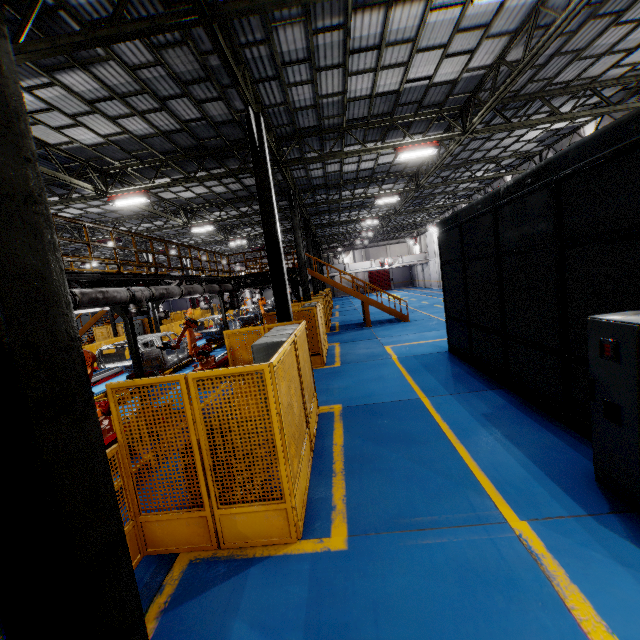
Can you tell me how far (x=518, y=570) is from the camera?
3.17m

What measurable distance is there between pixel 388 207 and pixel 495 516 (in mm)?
27107

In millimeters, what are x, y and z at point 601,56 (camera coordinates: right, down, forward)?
(9278, -8685, 10547)

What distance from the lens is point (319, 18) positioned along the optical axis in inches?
296

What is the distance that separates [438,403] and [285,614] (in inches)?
207

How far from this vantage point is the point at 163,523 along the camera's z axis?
3992 millimetres

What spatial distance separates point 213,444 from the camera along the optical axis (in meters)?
4.09

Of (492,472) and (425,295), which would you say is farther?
(425,295)

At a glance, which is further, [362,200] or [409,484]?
[362,200]

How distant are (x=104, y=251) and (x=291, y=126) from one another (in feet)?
92.9

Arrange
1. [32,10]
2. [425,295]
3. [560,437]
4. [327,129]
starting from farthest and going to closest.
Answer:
1. [425,295]
2. [327,129]
3. [32,10]
4. [560,437]

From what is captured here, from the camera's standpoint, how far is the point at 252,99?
29.9 feet

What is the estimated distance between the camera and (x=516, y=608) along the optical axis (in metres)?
2.83

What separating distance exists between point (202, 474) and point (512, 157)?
2391cm

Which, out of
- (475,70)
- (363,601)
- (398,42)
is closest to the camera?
(363,601)

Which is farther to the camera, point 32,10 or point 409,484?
point 32,10

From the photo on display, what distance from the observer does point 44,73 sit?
7910 mm

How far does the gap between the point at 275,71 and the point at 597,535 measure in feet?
38.7

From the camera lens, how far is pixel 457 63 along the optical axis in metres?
9.95

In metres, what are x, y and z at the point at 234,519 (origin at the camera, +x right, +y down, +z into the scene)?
(-1.05, 2.45, 3.93)

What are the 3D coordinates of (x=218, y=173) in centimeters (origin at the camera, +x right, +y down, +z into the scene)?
(-425, -614, 1341)

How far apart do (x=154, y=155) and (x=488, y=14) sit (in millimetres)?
12246

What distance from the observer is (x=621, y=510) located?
3.70 meters
